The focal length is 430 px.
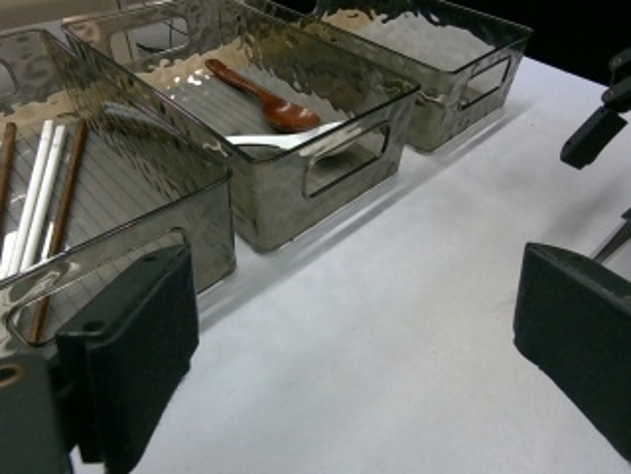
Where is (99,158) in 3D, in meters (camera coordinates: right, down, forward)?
(-0.175, -0.063, 0.349)

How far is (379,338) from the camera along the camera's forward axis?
24.9 centimetres

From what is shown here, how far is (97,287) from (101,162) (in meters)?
0.13

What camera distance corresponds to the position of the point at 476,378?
0.23 m

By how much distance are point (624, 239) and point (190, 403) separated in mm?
320

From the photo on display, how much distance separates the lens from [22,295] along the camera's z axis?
0.18 m

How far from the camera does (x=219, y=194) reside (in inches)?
8.83

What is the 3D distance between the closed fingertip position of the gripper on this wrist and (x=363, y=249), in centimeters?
18.5

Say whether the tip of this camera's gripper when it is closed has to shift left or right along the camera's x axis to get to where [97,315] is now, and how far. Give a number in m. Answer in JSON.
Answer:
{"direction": "left", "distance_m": 0.047}

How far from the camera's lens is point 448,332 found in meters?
0.25

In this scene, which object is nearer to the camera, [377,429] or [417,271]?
[377,429]

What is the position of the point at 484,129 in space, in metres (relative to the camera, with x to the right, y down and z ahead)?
(0.167, -0.106, 0.418)

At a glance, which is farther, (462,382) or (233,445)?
(462,382)

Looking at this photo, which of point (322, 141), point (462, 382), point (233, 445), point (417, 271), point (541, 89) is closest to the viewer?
point (233, 445)

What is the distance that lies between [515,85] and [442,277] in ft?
1.06

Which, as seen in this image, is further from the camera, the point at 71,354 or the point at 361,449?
the point at 361,449

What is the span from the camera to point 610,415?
0.225 ft

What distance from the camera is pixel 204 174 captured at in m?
0.26

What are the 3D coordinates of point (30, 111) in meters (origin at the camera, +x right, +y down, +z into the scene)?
(-0.245, -0.108, 0.370)

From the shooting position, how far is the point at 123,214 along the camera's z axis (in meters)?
0.31

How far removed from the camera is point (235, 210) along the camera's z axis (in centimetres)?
27.8

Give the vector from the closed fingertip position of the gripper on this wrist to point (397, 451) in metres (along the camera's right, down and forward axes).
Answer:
(0.028, 0.096, 0.092)

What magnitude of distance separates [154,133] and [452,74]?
226mm

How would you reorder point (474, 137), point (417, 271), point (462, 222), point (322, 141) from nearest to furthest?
point (322, 141) → point (417, 271) → point (462, 222) → point (474, 137)

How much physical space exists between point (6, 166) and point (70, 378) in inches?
13.37

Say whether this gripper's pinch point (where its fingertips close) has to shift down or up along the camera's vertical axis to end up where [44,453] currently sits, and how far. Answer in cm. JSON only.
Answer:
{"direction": "down", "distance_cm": 1.7}

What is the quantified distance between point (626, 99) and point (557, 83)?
10.82 inches
